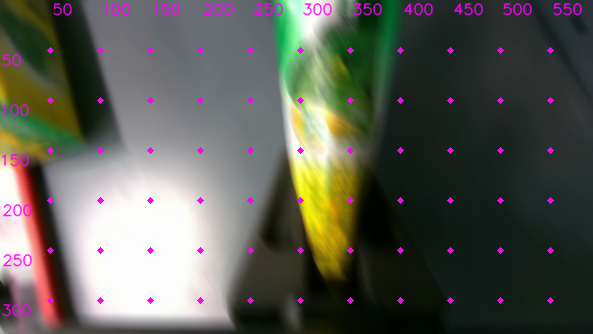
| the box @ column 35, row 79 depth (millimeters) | 126 |
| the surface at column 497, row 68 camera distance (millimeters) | 173 |
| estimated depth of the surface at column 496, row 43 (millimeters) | 177 |
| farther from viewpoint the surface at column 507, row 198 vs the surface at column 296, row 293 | surface at column 507, row 198 |
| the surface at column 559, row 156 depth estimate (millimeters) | 165 |
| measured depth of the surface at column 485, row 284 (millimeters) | 147 |
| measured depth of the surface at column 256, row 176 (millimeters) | 151 |
